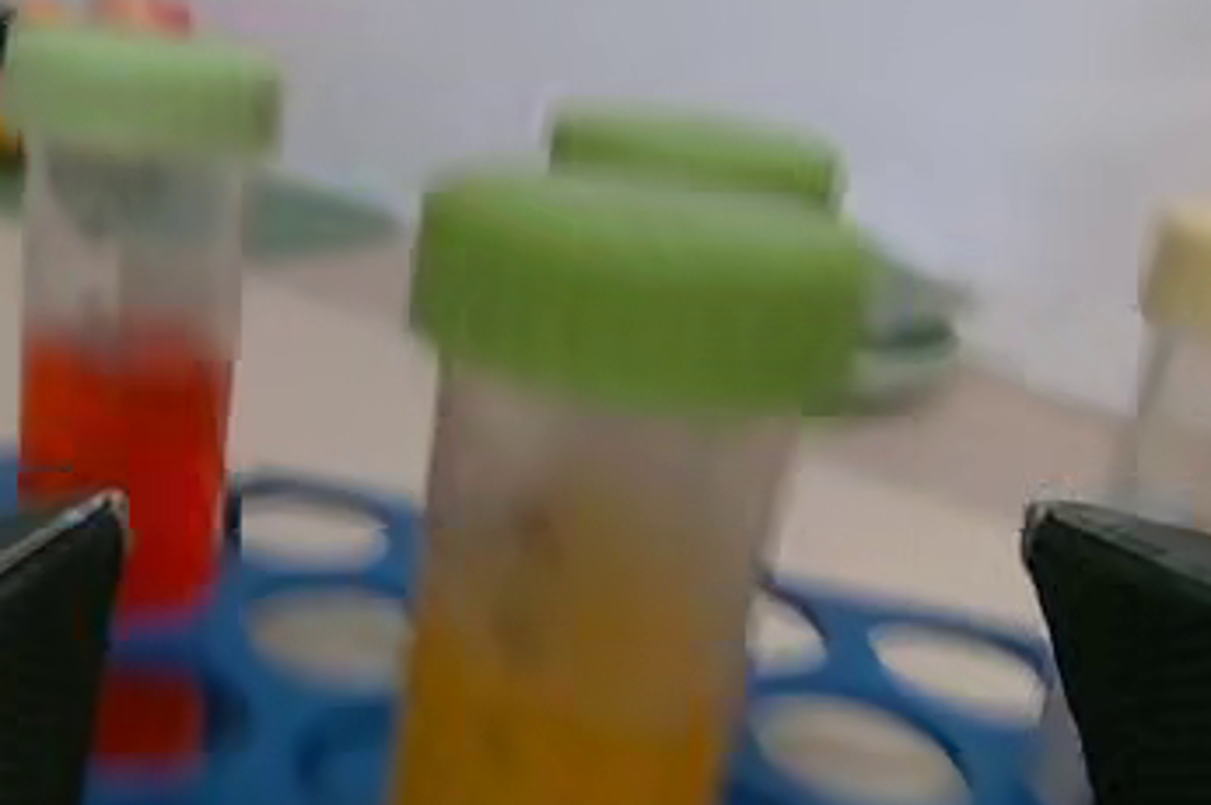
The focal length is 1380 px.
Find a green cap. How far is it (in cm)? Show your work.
Position in the image: (624, 295)
Edge pixels: (413, 268), (857, 323)
Apparent size = √((857 − 413)² + (323 − 268)²) = 447 px
True size ≈ 3.1 cm
Depth = focal length × true size / apparent size = 1380 × 3.1 / 447 = 9.6 cm
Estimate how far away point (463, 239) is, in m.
0.094
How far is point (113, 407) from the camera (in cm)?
17.2
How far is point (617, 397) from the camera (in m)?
0.091
